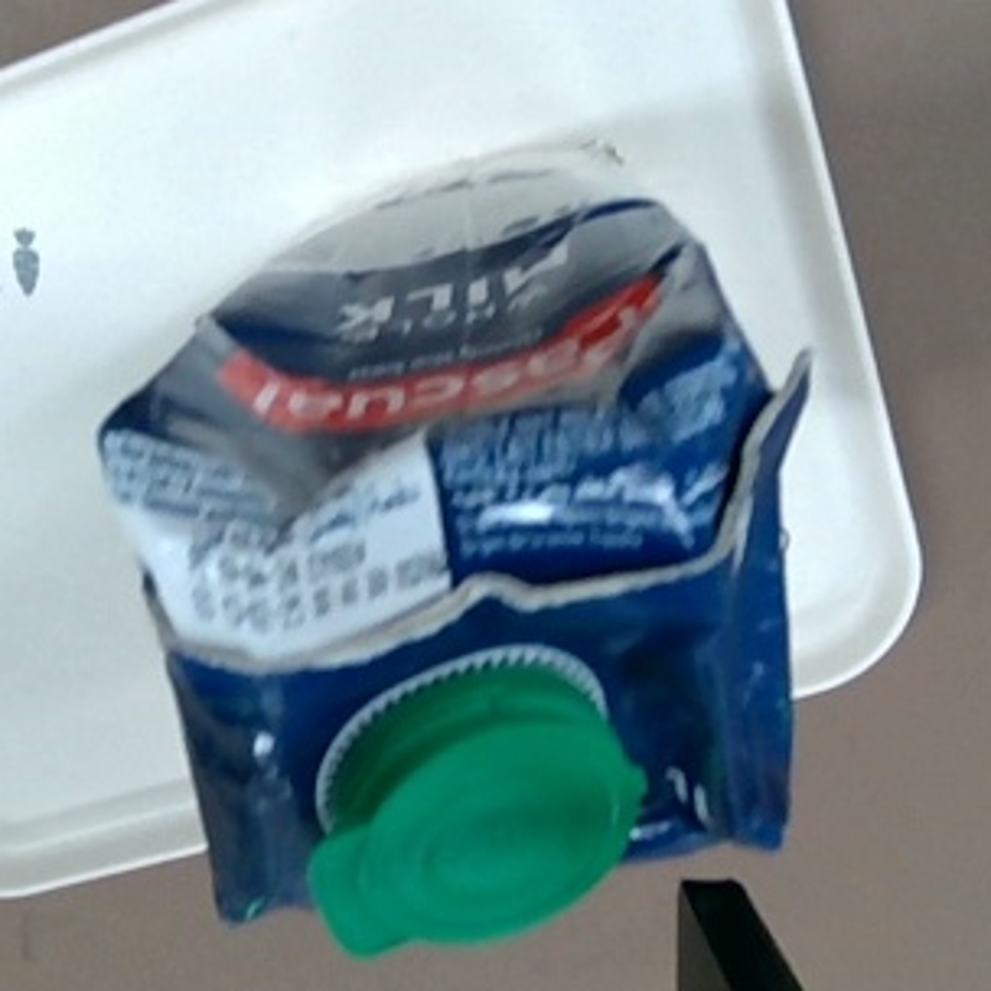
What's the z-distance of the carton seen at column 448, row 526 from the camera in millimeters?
119
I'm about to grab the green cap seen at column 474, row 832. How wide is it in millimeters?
35
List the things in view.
Milk carton with cap, white tray, black gripper tip, brownish-grey surface
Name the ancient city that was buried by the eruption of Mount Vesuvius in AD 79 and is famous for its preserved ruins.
The city was Pompeii.
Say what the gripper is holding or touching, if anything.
The gripper doesn't appear to be holding or touching anything.
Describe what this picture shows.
A crumpled blue Pascual whole milk carton with a green cap is seen from above, over a white tray on a brownish-grey surface.
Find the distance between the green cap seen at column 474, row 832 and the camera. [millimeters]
120
